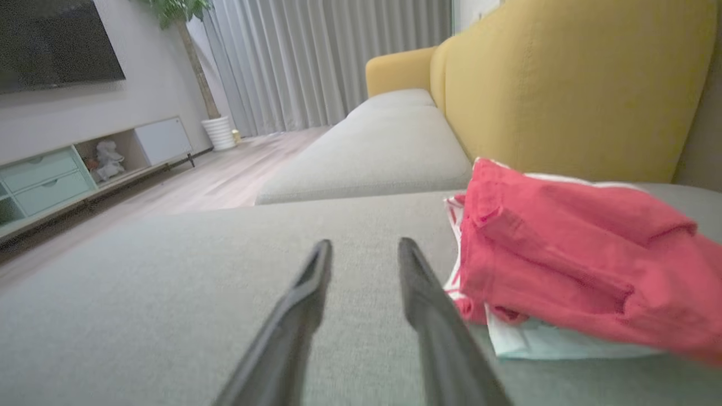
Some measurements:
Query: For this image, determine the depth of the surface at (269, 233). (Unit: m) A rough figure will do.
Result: 0.4m.
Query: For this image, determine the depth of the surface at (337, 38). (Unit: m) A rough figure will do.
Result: 3.3m.
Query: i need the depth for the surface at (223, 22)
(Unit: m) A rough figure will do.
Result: 3.4m.
